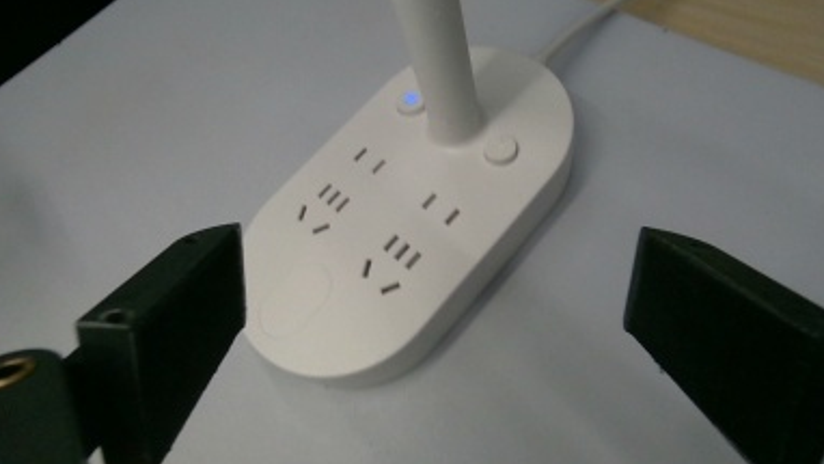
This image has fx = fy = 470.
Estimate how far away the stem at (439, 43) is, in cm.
17.0
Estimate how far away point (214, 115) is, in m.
0.314
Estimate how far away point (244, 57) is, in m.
0.335
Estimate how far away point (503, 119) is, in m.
0.209
